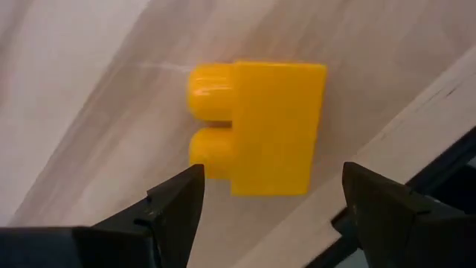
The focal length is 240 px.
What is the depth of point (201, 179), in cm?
9.6
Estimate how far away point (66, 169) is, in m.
0.15
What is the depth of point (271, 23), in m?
0.12
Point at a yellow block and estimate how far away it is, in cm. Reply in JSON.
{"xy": [262, 95], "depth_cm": 10.1}
